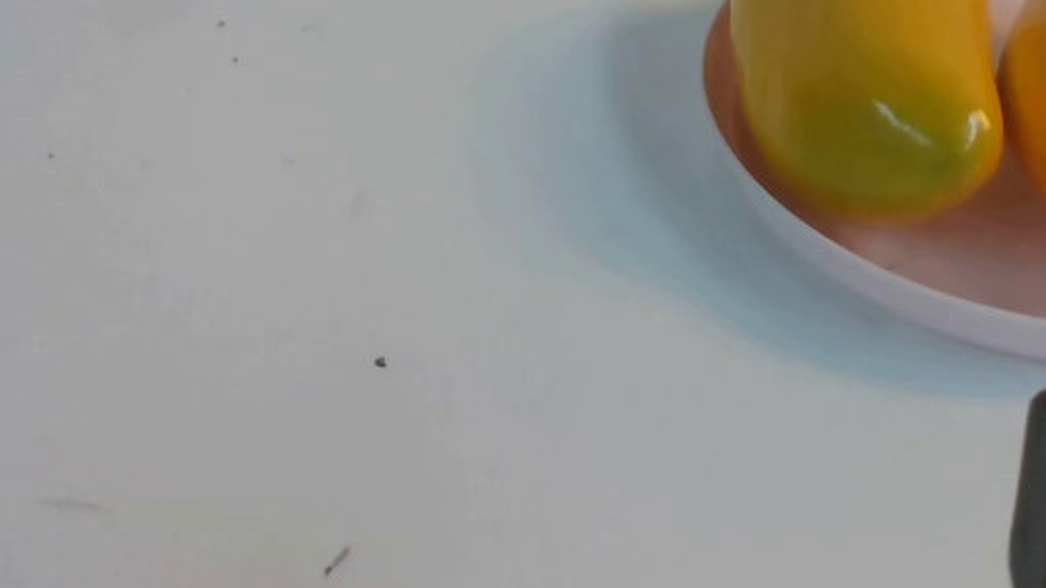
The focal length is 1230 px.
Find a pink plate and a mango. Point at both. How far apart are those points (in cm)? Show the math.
Pink plate: at (993, 275), depth ~ 29.4 cm
Mango: at (862, 25), depth ~ 28.2 cm
Gap across the image ~ 6.6 cm
Depth gap = 29.4 - 28.2 = 1.2 cm
Distance = sqrt(gap across the image**2 + depth gap**2) = sqrt(6.6**2 + 1.2**2) = 6.7 cm
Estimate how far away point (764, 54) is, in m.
0.300
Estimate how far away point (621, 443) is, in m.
0.267
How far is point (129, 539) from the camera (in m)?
0.255
